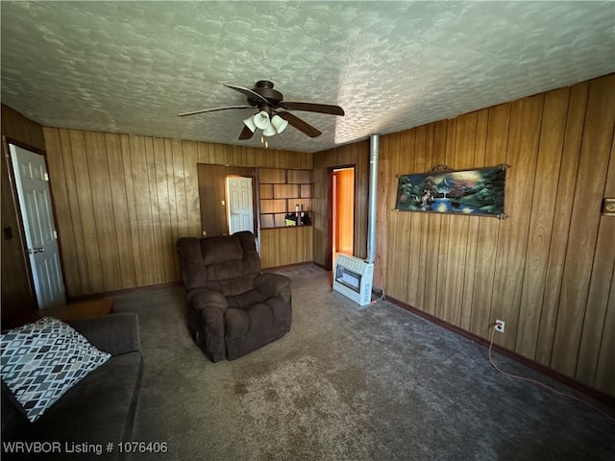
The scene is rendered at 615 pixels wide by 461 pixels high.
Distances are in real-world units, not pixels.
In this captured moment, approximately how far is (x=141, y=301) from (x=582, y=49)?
5033mm

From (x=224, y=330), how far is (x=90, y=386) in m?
0.95

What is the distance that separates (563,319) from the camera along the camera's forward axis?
200 centimetres

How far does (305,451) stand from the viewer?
145 centimetres

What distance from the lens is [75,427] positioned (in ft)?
3.71

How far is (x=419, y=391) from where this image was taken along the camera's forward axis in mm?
1906

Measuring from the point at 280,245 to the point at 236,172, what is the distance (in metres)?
1.68

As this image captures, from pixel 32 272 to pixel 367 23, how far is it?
12.2 ft

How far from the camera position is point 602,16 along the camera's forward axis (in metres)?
1.16

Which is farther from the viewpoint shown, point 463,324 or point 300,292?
point 300,292

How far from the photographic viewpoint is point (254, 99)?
1.80 m

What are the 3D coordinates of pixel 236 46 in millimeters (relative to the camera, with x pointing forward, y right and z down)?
(1405, -412, -1074)

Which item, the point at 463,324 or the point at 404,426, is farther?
the point at 463,324

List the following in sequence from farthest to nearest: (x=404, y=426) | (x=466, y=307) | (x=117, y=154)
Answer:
(x=117, y=154) → (x=466, y=307) → (x=404, y=426)

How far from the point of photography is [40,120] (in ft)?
9.36

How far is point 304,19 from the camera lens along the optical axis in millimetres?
1188

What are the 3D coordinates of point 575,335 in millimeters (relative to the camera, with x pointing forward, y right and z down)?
(1943, 2160, 849)

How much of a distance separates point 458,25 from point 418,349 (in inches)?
102

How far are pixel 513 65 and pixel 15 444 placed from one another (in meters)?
3.37

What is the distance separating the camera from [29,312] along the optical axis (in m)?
2.16

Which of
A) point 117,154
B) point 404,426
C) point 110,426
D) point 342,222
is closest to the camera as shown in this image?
point 110,426

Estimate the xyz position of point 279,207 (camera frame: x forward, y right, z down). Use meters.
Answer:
(5.12, -0.60, -0.48)

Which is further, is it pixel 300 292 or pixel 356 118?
pixel 300 292
